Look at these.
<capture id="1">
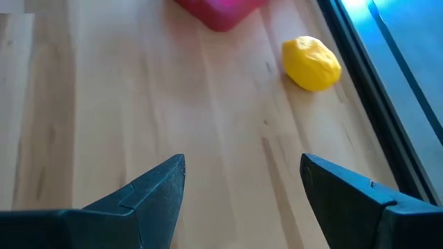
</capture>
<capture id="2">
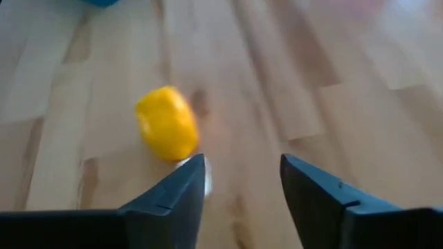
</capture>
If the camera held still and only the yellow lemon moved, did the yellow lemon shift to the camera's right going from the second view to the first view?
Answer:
yes
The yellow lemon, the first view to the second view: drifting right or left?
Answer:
left
